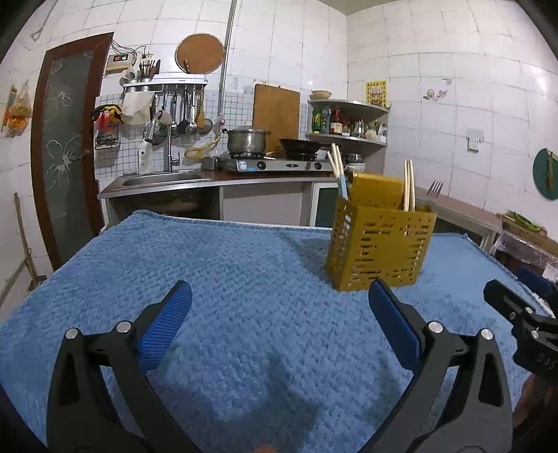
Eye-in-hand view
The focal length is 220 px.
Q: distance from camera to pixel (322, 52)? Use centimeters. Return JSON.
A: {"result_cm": 163.9}
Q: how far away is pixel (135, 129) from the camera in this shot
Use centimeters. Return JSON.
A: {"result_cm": 113.4}
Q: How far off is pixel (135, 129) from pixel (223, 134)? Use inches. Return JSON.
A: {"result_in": 26.4}
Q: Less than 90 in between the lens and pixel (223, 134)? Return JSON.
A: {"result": true}
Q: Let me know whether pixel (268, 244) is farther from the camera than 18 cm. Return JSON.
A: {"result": true}
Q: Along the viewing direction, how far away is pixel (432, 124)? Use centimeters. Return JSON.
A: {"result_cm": 128.2}
